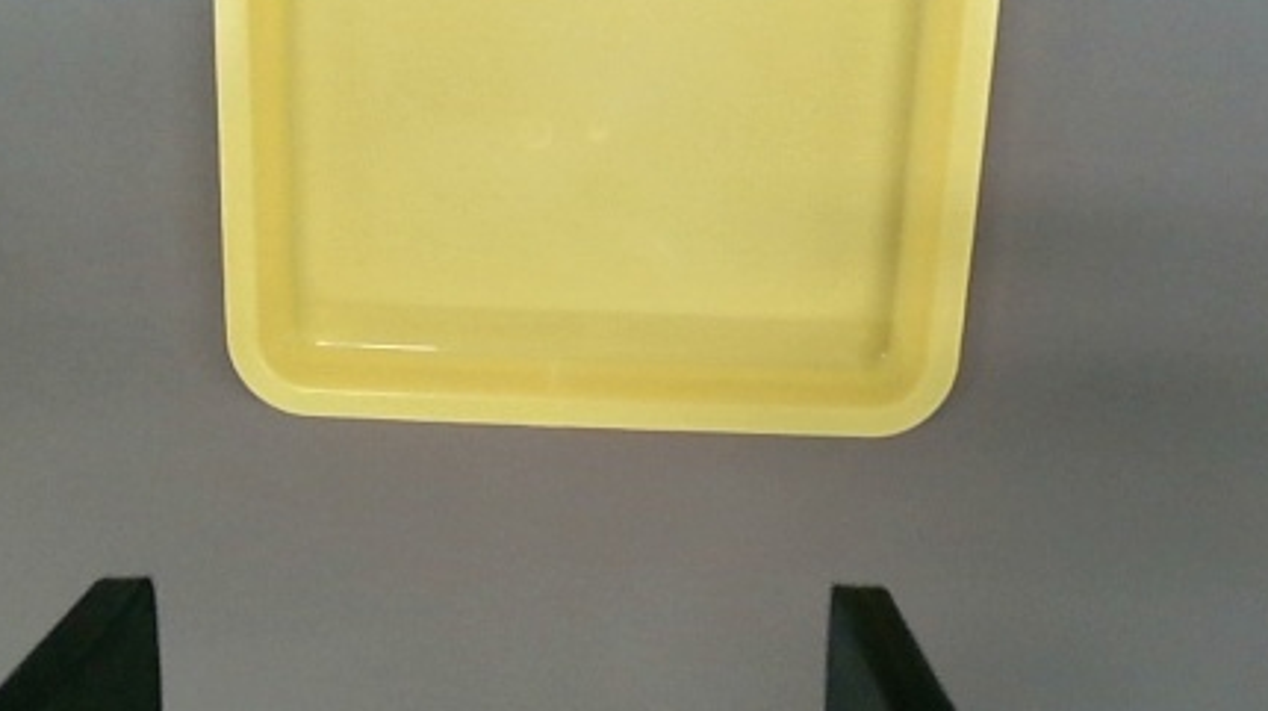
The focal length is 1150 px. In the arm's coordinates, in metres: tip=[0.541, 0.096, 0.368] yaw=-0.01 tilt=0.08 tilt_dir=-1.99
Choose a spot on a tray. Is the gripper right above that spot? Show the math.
Tray: pixel (605, 116)
Going straight down, the gripper lands at: (576, 172)
Offset right in the image ≈ 0.014 m
Offset up in the image ≈ 0.026 m
Image right, in the arm's axes = (cos(yaw), sin(yaw)) = (cos(-0.01), sin(-0.01)) = (1.000, -0.010)
Image up, in the arm's axes = (-sin(yaw), cos(yaw)) = (0.010, 1.000)
Move = offset right × image right + offset up × image up = 0.014 × (1.000, -0.010) + 0.026 × (0.010, 1.000) = (0.014, 0.026) m
New position = tip + move = (0.541, 0.096) + (0.014, 0.026) = (0.555, 0.122) m
Length of the move = √(0.014² + 0.026²) = 0.030 m
Lined up (within 0.02 m)? 0.030 ≥ 0.02, so no
